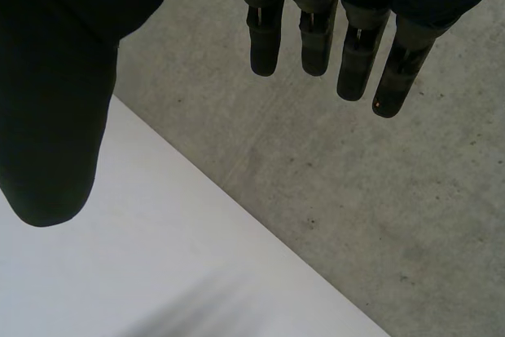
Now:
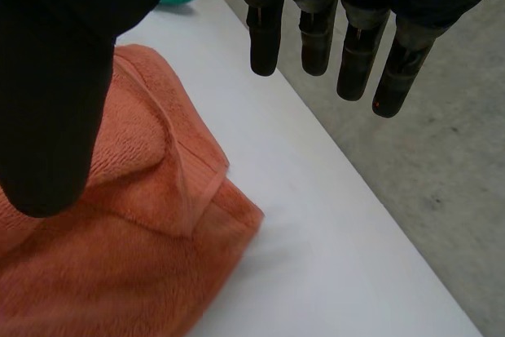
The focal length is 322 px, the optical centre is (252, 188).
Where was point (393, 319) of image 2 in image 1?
[296, 332]
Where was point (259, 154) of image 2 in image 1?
[158, 228]
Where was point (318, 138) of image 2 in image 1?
[208, 191]
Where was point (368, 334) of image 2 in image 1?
out of view
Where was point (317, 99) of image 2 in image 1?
[199, 156]
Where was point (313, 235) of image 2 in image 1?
[219, 285]
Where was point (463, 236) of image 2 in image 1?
[337, 244]
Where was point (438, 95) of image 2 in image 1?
[292, 140]
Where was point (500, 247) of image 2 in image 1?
[362, 246]
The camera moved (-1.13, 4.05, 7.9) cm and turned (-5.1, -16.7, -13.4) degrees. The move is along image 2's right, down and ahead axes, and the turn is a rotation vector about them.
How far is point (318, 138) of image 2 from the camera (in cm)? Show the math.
Match in image 1: (208, 191)
Lens distortion: small
With the camera's turn undone = (208, 191) rotated by (5.1, 16.7, 13.4) degrees = (306, 163)
Shift in y = 163 − 138 = 25 px
Pixels from centre = 163 − 188 = -25 px
Depth = (focal length × move down − pixels from centre × move ahead) ÷ shift = (322 × 4.05 − (-25) × 7.9) ÷ 25 = (1304.1 − (-197.5)) ÷ 25 = 1501.6 ÷ 25 = 60.1 cm
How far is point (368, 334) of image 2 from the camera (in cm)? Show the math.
Match in image 1: out of view, so can't triangulate
Depth ≈ 31.2 cm
